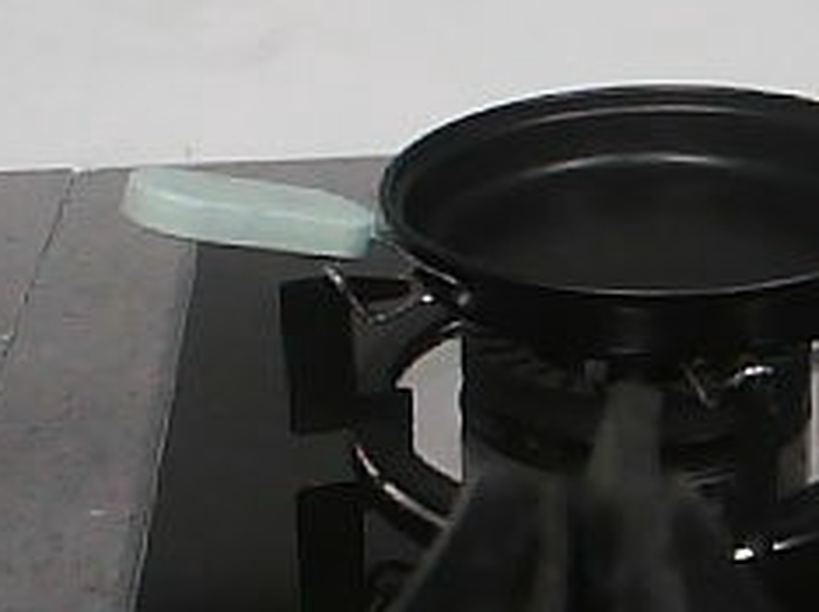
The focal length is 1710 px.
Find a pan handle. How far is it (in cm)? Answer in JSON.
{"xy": [201, 208], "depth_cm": 41.9}
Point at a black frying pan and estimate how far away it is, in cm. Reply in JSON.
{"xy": [652, 225], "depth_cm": 56.2}
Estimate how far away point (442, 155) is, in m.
0.547
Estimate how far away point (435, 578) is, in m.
0.095
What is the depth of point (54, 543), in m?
0.492
